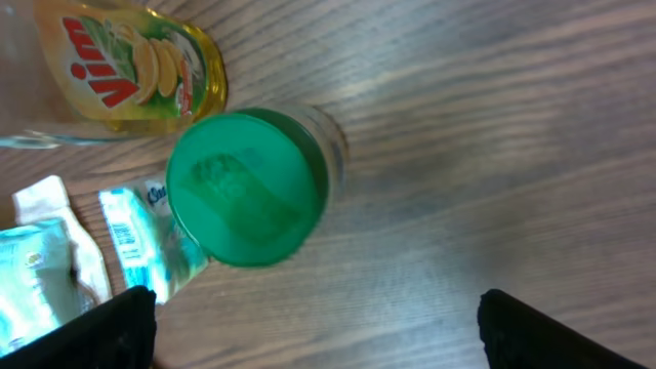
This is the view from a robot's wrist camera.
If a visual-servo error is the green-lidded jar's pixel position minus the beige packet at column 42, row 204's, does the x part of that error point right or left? Right.
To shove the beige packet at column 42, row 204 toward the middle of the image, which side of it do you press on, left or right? Left.
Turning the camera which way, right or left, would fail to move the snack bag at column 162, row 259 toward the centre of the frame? Right.
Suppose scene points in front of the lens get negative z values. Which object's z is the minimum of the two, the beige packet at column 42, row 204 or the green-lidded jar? The beige packet.
